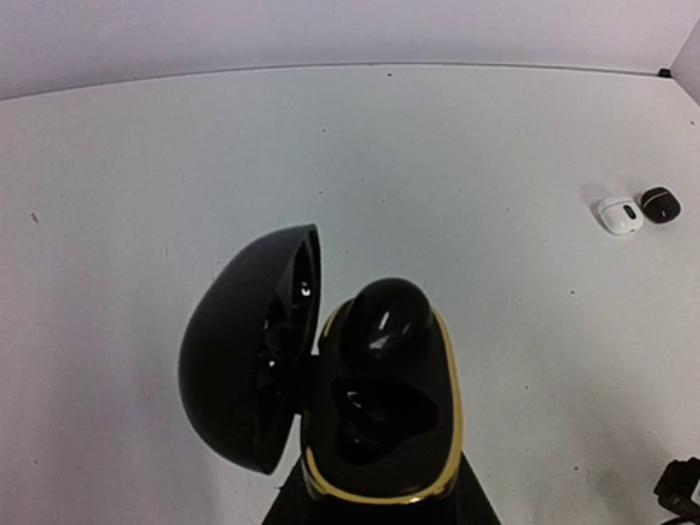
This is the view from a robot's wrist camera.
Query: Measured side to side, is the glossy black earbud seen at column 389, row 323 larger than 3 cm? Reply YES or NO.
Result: NO
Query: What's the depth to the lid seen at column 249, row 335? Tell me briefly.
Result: Maybe 7.3 cm.
